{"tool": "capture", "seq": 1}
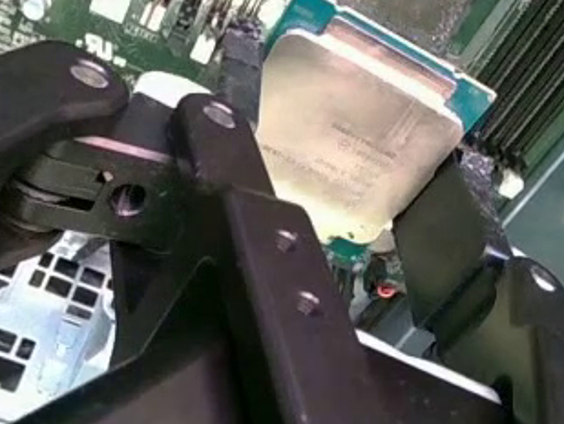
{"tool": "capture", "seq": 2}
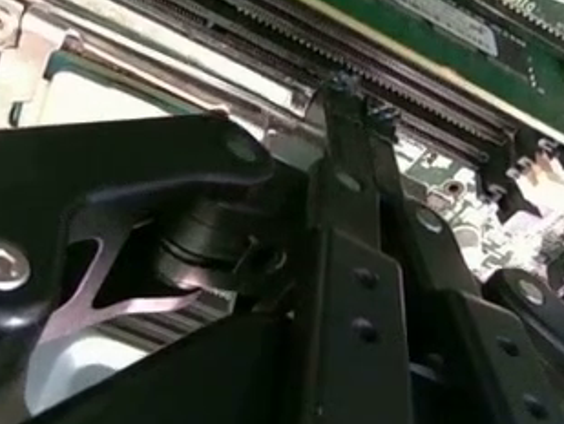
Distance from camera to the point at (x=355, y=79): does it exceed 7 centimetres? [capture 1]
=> yes
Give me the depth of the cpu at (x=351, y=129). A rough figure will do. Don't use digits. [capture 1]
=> fourteen centimetres
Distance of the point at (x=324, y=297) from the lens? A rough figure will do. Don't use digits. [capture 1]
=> eight centimetres
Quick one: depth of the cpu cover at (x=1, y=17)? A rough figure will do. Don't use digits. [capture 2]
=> fifteen centimetres
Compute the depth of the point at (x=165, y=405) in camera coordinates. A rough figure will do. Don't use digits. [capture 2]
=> seven centimetres
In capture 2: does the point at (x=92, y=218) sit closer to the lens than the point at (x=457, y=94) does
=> yes
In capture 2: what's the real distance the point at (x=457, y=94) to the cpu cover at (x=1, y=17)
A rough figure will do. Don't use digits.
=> ten centimetres
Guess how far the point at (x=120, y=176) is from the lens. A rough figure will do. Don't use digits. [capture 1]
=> ten centimetres
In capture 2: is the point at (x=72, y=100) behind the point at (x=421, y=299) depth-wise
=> yes
